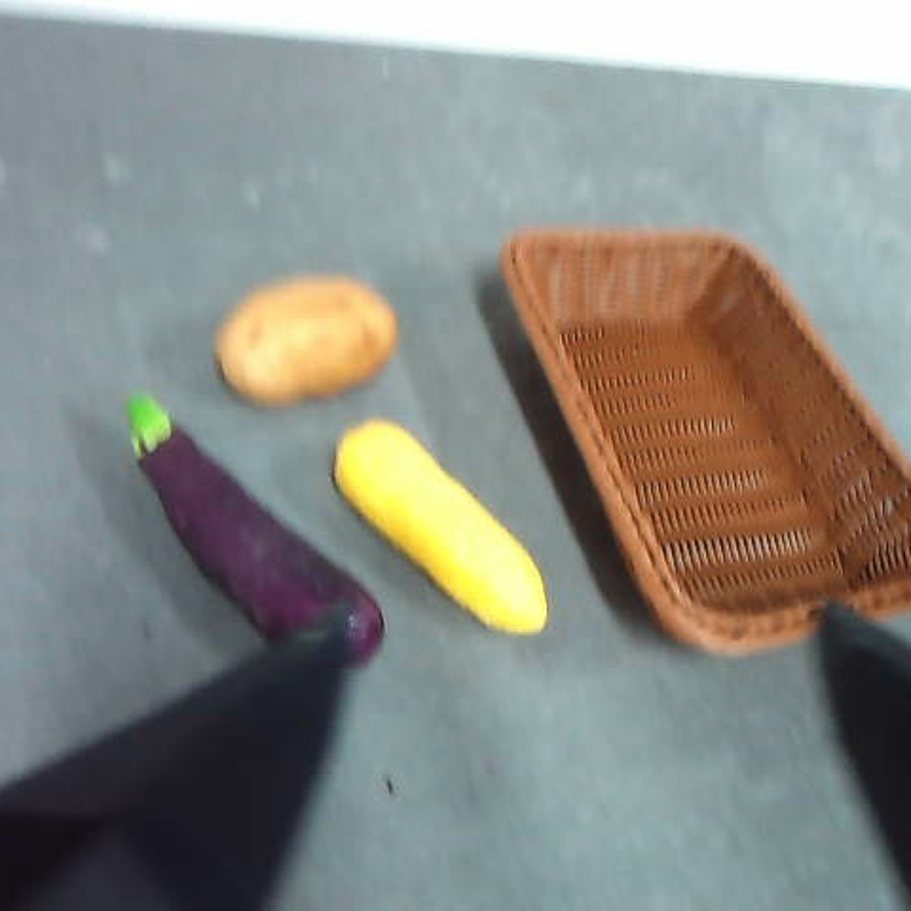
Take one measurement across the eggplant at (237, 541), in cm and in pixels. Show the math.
Actual size ≈ 3.7 cm
Opposite edges: (207, 576), (266, 510)
Size in pixels = √((266 - 207)² + (576 - 510)²) = 89 px
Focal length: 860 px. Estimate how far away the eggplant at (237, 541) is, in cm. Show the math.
Depth = focal length · actual size / size in pixels = 860 · 3.7 / 89 = 35.8 cm
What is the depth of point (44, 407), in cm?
42.0
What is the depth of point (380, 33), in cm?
73.4
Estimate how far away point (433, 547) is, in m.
0.40
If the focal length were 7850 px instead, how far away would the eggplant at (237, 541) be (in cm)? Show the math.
Depth = focal length · actual size / size in pixels = 7850 · 3.7 / 89 = 326.3 cm
